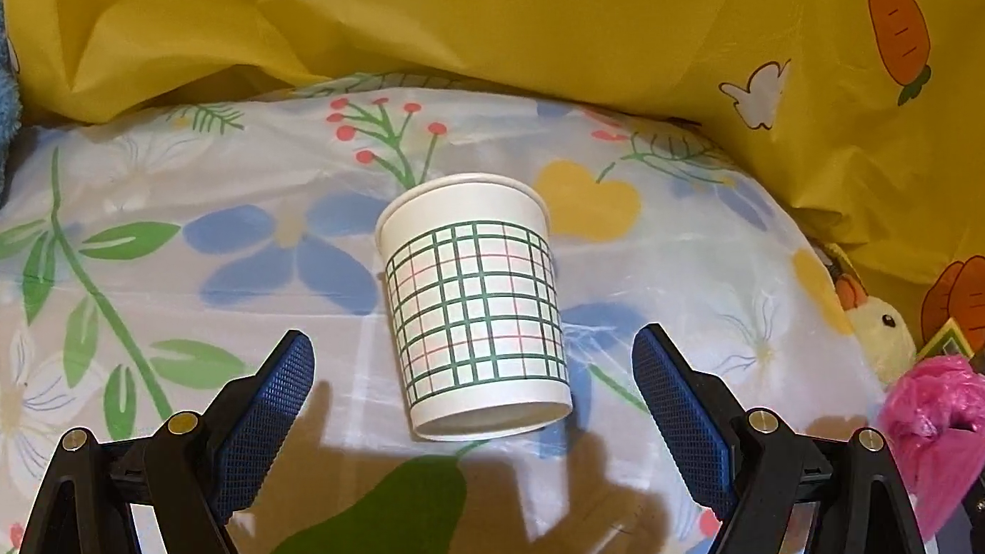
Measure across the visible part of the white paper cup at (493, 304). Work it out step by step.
Actual size ≈ 5.5 cm
Opposite edges: (389, 318), (556, 296)
Size in pixels = sqrt((556 - 389)^2 + (318 - 296)^2) = 168 px
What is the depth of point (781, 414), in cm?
15.5
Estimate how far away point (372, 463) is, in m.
0.130
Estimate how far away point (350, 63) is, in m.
0.280
